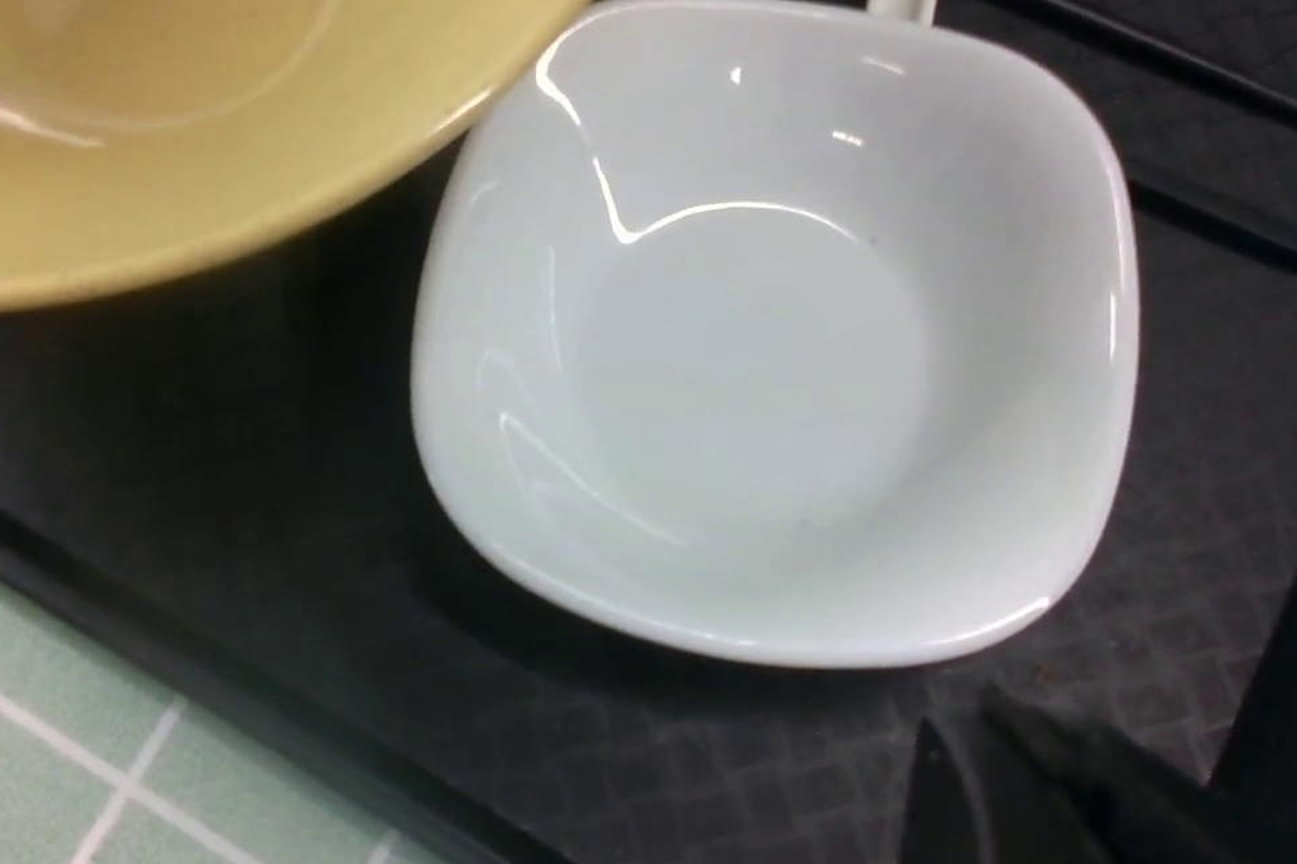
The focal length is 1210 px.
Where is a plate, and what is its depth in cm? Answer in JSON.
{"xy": [776, 327], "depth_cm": 24.1}
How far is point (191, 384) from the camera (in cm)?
24.9
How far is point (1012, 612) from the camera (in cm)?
19.9
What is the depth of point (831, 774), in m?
0.221
